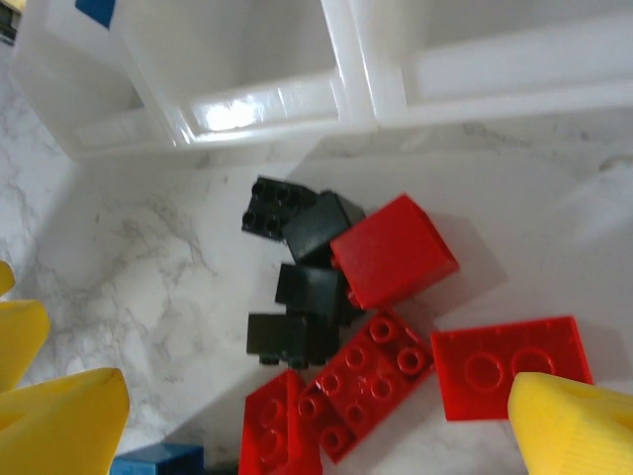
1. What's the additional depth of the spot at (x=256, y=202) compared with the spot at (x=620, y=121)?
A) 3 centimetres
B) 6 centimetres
B) 6 centimetres
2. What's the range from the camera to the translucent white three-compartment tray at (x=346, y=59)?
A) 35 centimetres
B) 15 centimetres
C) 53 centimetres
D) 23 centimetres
B) 15 centimetres
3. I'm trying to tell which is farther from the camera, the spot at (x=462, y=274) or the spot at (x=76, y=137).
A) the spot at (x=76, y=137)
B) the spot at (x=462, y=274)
A) the spot at (x=76, y=137)
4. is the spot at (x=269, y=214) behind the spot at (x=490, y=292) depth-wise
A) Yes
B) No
A) Yes
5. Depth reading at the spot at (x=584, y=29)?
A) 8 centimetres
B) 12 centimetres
B) 12 centimetres
